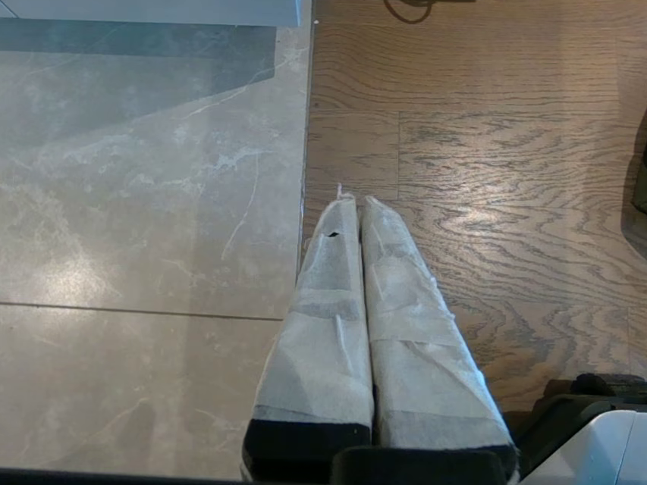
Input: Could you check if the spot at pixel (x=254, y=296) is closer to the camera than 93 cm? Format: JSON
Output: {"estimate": true}
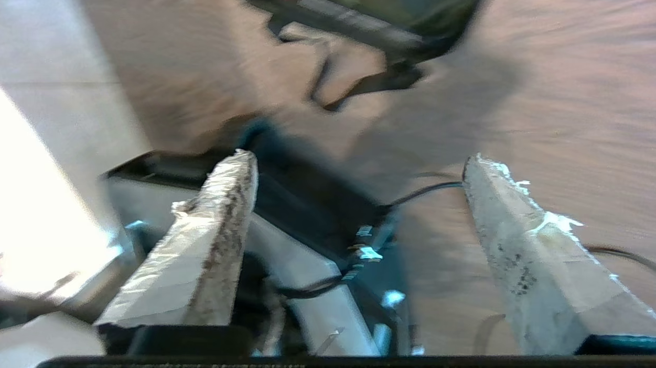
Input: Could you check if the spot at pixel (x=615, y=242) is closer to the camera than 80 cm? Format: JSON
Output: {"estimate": true}
